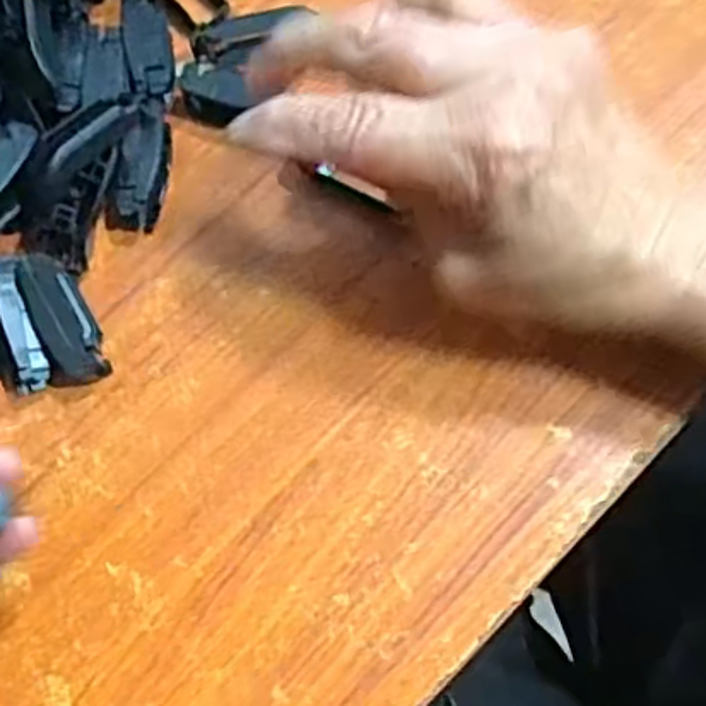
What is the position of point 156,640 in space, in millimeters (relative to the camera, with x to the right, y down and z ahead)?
(-66, 97, 320)

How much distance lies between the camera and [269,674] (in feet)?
1.033

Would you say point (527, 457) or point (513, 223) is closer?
point (513, 223)

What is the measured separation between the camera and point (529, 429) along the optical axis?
339 mm

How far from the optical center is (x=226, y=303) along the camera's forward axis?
0.363 meters

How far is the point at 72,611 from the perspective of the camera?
1.070 ft

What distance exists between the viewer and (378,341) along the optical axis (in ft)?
1.164

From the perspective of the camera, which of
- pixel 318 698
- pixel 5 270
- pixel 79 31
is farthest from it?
pixel 79 31

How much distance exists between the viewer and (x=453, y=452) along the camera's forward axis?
0.339 metres

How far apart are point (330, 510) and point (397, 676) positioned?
0.060 meters

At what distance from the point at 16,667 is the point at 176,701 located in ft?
0.183

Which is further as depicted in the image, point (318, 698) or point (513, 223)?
point (318, 698)

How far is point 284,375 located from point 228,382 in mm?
21

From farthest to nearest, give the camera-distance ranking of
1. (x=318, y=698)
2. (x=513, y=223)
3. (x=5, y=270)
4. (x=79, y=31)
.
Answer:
(x=79, y=31)
(x=5, y=270)
(x=318, y=698)
(x=513, y=223)

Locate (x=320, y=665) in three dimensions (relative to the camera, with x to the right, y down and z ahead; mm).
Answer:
(-11, 105, 316)

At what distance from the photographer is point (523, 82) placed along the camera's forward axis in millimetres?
277

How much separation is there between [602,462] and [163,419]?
0.157m

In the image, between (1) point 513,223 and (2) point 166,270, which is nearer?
(1) point 513,223

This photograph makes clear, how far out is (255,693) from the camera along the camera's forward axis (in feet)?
1.026

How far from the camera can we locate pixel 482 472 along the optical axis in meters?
0.336

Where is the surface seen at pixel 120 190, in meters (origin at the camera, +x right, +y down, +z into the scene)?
(-0.086, -0.059, 0.366)

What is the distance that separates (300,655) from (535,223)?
0.524 feet

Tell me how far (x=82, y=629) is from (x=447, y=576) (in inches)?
4.91
